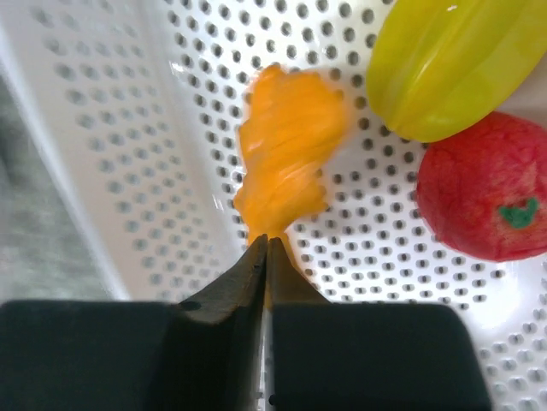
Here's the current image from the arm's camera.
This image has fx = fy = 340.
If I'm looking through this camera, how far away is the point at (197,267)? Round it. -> 23 centimeters.
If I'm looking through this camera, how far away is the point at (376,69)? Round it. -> 15 centimeters.
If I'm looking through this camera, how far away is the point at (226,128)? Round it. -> 22 centimeters.
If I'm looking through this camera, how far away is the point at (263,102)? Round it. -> 17 centimeters.
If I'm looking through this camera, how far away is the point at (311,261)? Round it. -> 24 centimeters.
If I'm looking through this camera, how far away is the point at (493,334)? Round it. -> 22 centimeters.
